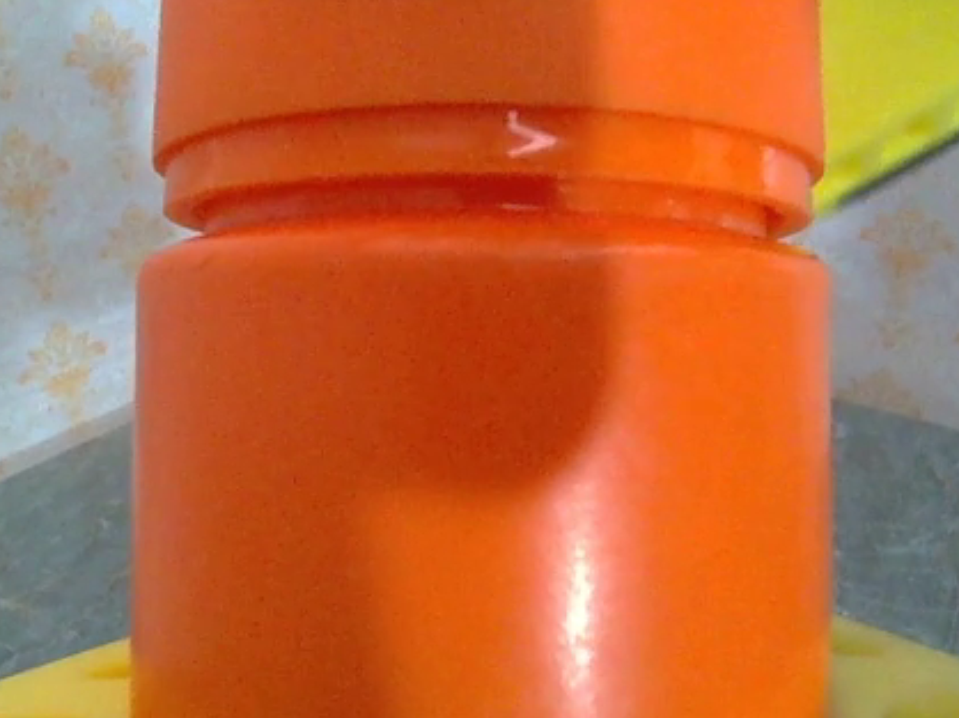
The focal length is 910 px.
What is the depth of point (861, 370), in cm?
65.1
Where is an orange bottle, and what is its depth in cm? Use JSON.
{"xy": [485, 386], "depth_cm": 5.2}
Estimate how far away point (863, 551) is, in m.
0.45
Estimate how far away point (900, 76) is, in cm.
11.7
